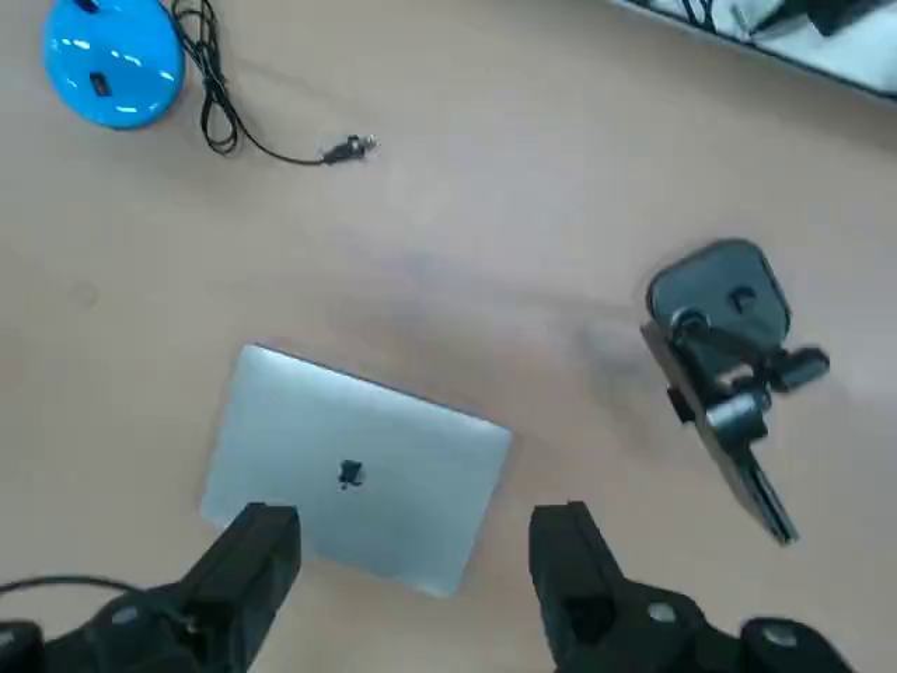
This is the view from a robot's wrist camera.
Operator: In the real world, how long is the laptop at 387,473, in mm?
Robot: 305mm.
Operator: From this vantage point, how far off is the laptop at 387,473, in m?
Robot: 0.594m.
